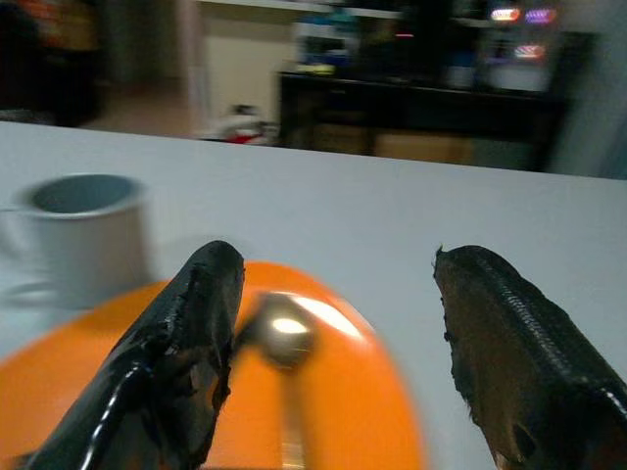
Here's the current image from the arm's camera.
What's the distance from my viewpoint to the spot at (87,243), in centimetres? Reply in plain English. Measured from the camera, the spot at (87,243) is 26.6 cm away.
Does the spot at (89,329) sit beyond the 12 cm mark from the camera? Yep.
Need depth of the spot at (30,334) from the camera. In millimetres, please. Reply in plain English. Seen from the camera, the spot at (30,334) lies at a depth of 279 mm.
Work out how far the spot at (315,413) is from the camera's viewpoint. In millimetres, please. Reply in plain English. The spot at (315,413) appears at a camera distance of 225 mm.
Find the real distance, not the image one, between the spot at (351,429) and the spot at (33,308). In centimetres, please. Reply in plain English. The Euclidean distance from the spot at (351,429) to the spot at (33,308) measures 25.3 cm.
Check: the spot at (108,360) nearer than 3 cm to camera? Nope.
